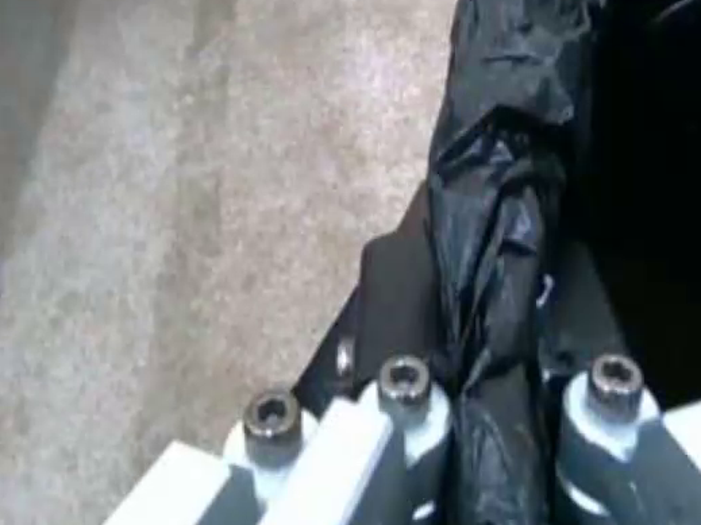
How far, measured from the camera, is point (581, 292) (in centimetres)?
10.6

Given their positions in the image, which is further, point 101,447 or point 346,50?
point 346,50

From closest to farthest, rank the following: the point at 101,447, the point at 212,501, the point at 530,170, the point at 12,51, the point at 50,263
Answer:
the point at 212,501
the point at 530,170
the point at 101,447
the point at 50,263
the point at 12,51

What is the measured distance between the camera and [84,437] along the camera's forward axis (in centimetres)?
50.3

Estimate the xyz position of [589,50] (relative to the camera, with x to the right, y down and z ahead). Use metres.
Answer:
(0.046, -0.030, 0.121)

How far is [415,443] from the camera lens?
9.1 cm

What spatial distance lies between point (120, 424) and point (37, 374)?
0.297 feet

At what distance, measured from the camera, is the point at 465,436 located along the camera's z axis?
9.2 centimetres

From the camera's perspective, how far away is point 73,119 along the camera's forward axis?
711 mm

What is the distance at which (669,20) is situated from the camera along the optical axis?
0.525 feet

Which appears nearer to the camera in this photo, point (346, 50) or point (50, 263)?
point (50, 263)

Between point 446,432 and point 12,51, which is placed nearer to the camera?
point 446,432

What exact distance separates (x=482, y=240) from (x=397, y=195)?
0.470 meters

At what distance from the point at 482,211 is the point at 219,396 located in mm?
419

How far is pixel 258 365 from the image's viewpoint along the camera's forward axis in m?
0.507

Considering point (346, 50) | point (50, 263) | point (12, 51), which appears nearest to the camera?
point (50, 263)

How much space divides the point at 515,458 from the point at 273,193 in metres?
0.523

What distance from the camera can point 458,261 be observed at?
0.103 meters

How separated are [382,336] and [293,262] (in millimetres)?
453

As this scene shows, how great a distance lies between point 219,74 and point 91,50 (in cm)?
17.4

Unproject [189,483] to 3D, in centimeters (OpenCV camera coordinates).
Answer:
(-1.9, 2.0, 8.3)

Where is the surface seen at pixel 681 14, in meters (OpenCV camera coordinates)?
(0.084, -0.047, 0.159)

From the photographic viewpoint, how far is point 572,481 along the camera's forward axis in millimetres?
91
